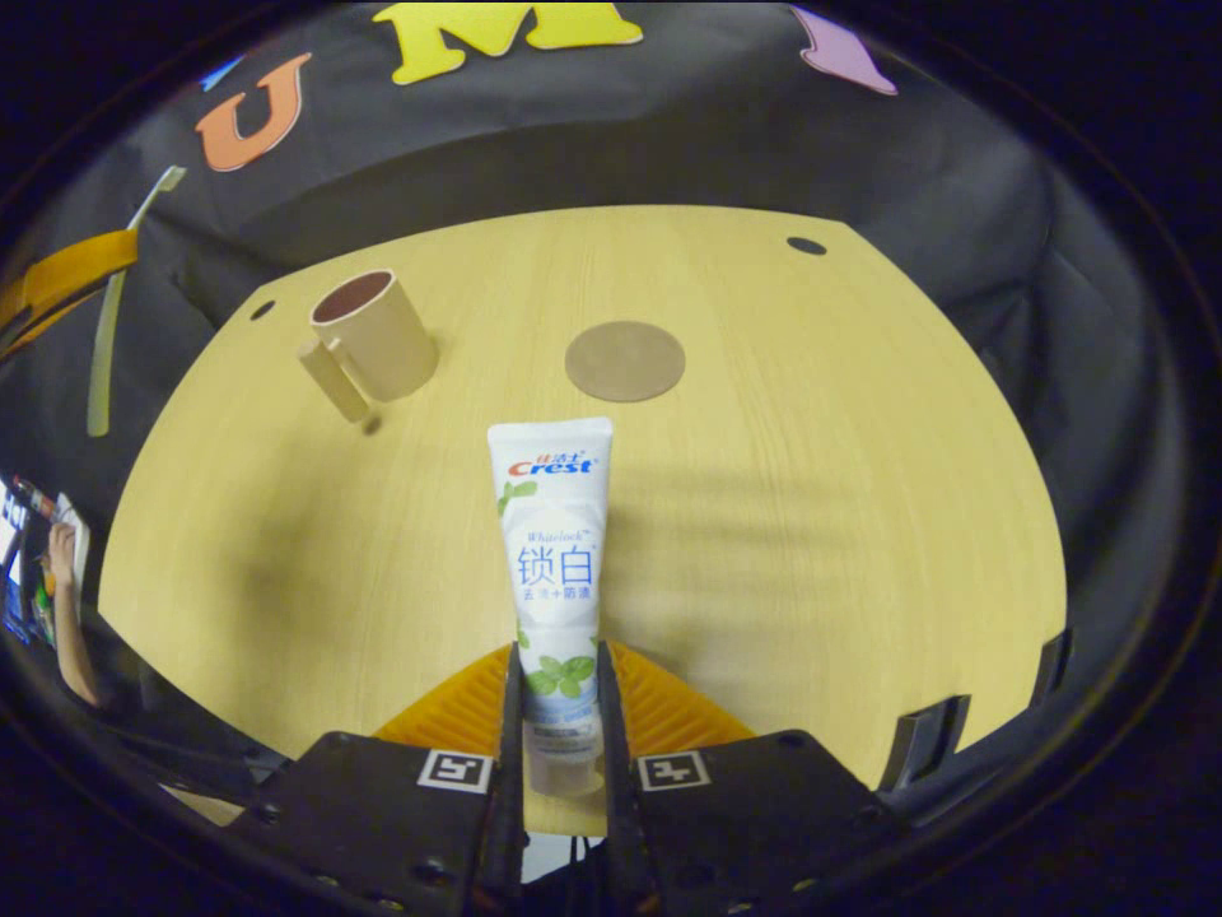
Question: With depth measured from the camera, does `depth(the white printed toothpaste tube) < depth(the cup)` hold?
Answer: Yes.

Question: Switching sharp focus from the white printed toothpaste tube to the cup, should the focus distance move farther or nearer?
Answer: Farther.

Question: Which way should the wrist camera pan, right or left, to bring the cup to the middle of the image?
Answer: Left.

